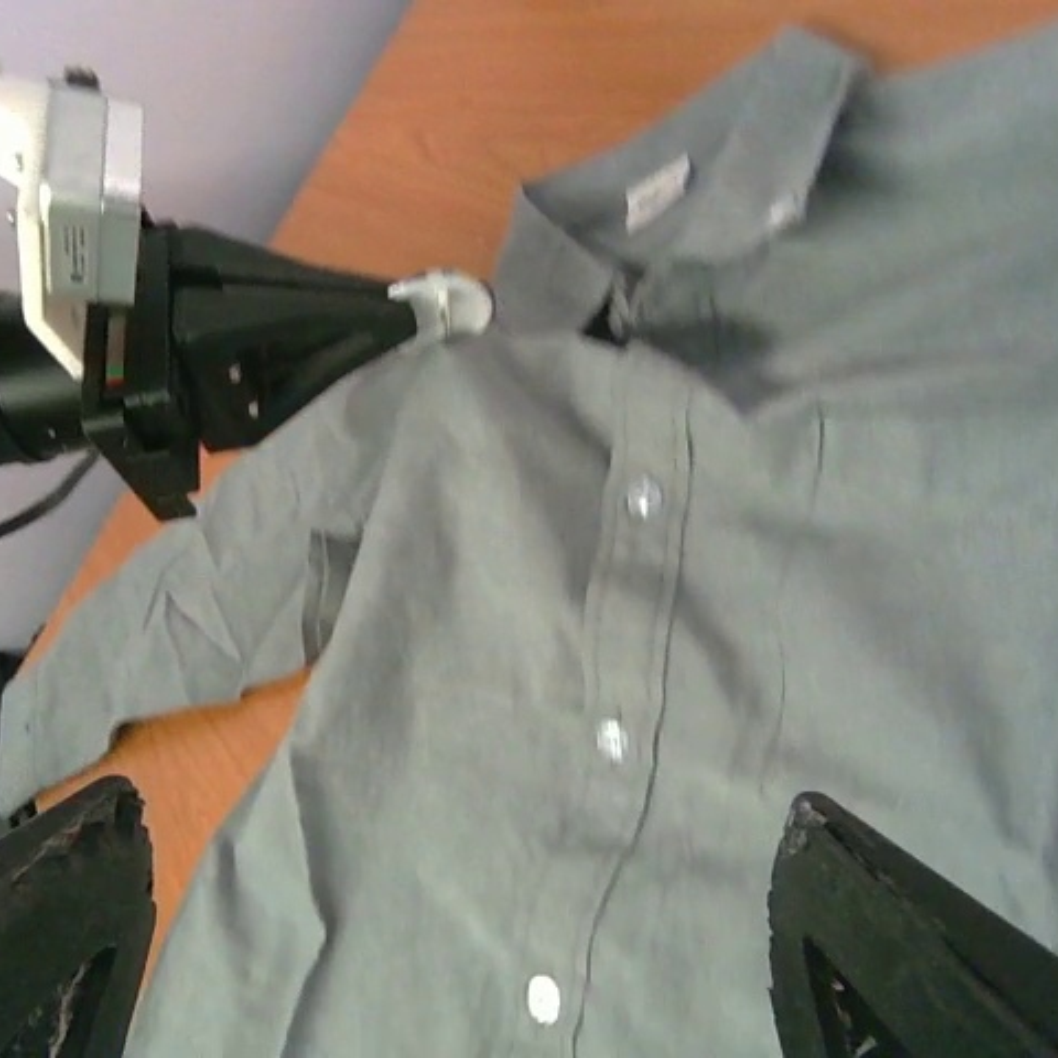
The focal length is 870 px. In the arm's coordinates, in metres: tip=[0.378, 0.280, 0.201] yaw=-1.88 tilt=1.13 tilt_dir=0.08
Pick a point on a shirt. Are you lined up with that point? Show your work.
Shirt: at (772, 508)
Going straight down, the gripper lands at: (927, 922)
Offset right in the image ≈ -0.016 m
Offset up in the image ≈ 0.128 m
Image right, in the arm's axes = (cos(yaw), sin(yaw)) = (cos(-1.88), sin(-1.88)) = (-0.304, -0.953)
Image up, in the arm's axes = (-sin(yaw), cos(yaw)) = (0.953, -0.304)
Move = offset right · image right + offset up · image up = -0.016 · (-0.304, -0.953) + 0.128 · (0.953, -0.304) = (0.127, -0.024) m
New position = tip + move = (0.378, 0.280) + (0.127, -0.024) = (0.505, 0.256) m
Distance to move = √(0.127² + (-0.024)²) = 0.129 m
Lined up (within 0.02 m)? 0.129 ≥ 0.02, so no
